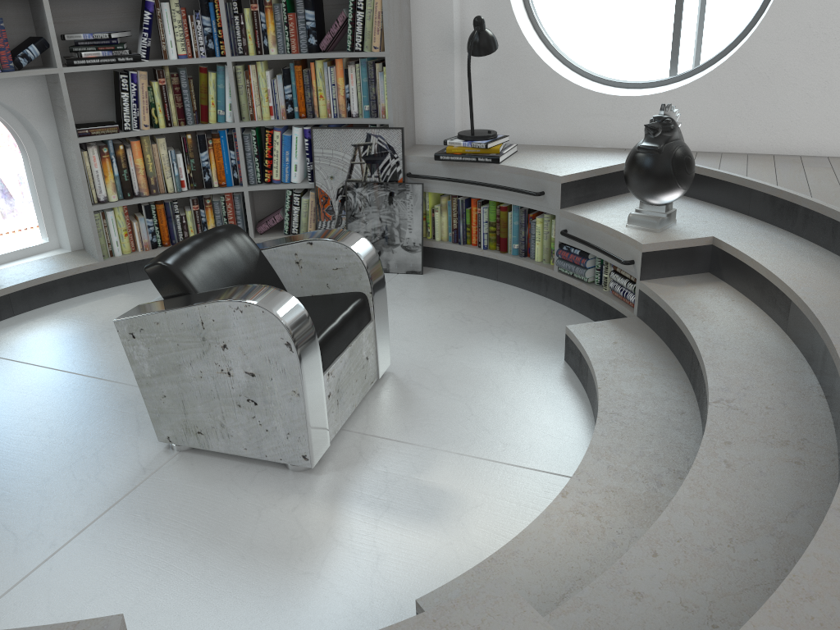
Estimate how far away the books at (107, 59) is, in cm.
417.7
